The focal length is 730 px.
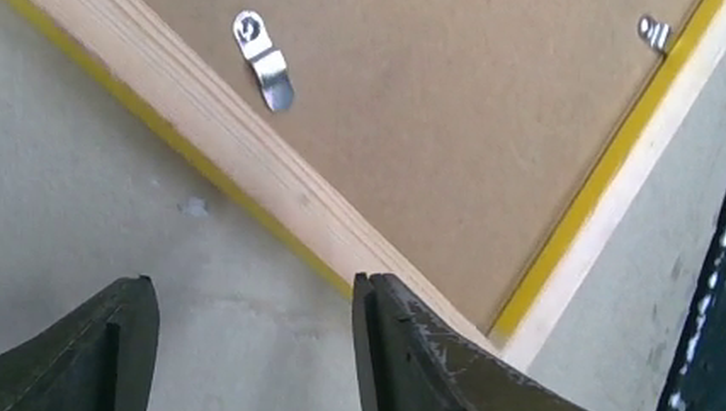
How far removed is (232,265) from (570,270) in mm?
107

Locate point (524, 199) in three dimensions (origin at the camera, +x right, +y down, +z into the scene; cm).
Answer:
(4.8, -0.2, 22.5)

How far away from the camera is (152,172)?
0.164 metres

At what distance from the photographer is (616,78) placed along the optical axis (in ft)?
0.781

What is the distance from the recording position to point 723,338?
326 mm

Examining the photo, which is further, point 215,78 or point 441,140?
point 441,140

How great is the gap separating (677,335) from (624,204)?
101mm

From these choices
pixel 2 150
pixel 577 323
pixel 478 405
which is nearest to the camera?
pixel 478 405

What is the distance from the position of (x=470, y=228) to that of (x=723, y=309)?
6.55 inches

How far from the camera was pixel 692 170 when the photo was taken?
29.3 cm

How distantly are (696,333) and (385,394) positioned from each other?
0.760 ft

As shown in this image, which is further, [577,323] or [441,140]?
[577,323]

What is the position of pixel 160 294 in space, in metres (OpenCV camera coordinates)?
(-0.049, 0.021, 0.172)

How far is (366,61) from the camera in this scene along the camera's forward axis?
18.2 centimetres

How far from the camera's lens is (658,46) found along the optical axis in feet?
0.805

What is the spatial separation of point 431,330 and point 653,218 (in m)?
0.198

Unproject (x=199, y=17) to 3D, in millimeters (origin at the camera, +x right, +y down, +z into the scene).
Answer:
(-36, -41, 154)

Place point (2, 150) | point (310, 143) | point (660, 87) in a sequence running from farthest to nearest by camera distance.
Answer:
point (660, 87) > point (310, 143) > point (2, 150)

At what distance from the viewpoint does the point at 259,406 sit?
0.196 m

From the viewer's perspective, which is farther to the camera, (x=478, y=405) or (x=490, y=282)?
(x=490, y=282)

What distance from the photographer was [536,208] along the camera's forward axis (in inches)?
9.01

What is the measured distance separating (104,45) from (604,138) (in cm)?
16.6

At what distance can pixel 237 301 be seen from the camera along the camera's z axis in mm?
185
